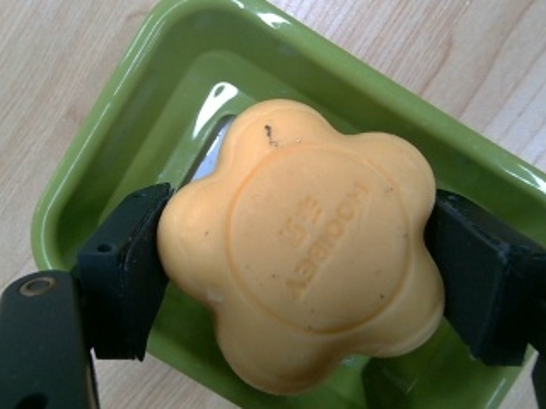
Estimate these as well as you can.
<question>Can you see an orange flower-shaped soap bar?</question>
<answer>Yes.</answer>
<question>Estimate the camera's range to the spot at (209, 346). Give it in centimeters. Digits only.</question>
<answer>10.2</answer>
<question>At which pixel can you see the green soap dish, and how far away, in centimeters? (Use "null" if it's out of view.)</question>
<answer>(104, 154), 9.6 centimetres</answer>
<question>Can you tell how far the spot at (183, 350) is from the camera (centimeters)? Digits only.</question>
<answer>9.6</answer>
